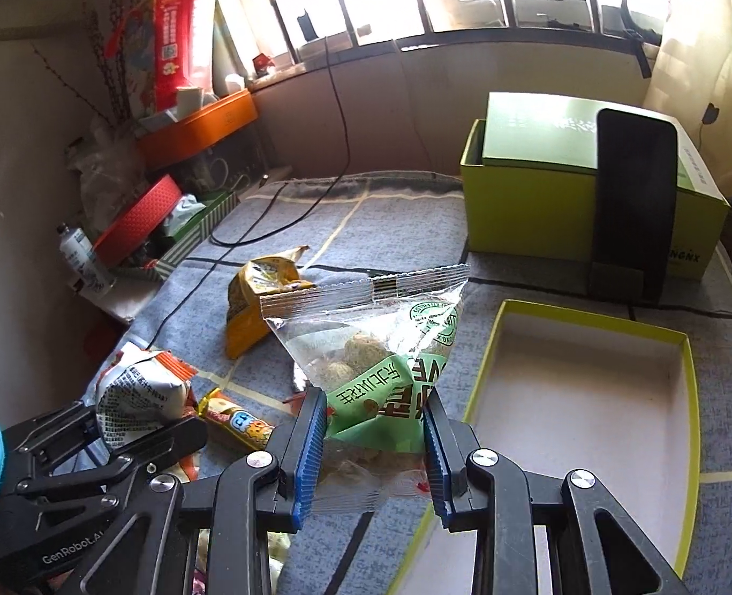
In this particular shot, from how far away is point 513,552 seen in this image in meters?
0.042

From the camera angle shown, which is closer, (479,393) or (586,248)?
(479,393)

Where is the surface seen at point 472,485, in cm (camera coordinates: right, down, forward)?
(2.6, 4.6, 6.8)

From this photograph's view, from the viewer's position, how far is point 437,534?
0.489 ft

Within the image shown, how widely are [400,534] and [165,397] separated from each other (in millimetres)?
148

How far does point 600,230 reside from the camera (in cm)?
21.6

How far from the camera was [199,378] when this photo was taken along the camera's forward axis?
0.944 feet

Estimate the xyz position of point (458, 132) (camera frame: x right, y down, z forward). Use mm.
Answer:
(159, -289, 506)

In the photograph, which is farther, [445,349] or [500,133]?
[500,133]

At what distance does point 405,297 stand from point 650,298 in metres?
0.248

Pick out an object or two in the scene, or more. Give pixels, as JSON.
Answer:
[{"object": "open yellow-green tray", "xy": [686, 428]}]

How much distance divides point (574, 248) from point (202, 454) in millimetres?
373

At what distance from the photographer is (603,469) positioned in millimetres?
141

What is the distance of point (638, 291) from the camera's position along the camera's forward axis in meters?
0.214

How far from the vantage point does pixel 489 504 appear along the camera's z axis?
59mm

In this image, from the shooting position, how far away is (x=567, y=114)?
0.249 metres

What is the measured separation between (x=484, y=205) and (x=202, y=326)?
321 mm

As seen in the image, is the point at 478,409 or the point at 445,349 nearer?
the point at 445,349
